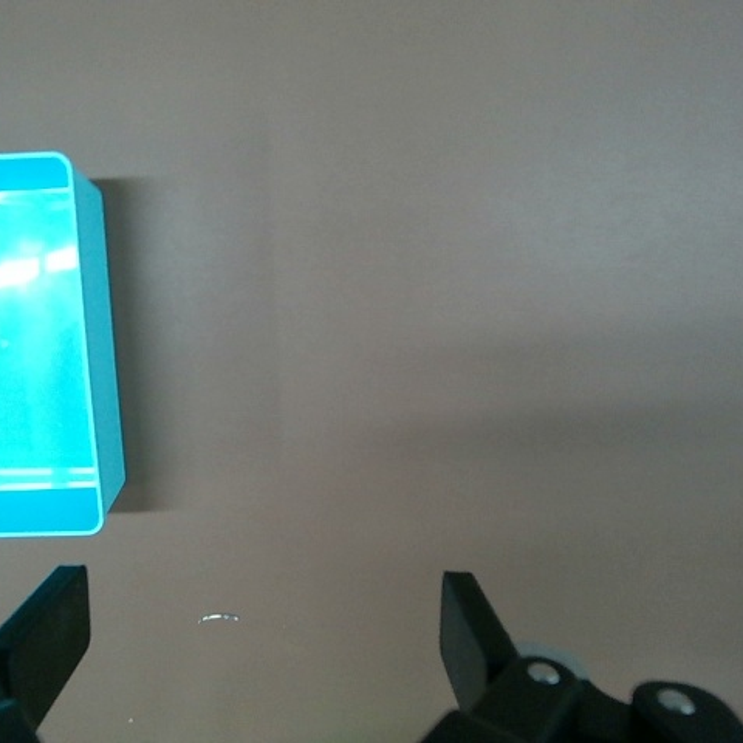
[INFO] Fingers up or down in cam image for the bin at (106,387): up
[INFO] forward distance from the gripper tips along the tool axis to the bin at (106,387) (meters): 0.40
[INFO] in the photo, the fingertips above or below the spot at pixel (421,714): above
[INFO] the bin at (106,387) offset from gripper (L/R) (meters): left: 0.18
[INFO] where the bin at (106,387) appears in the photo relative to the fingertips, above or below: above
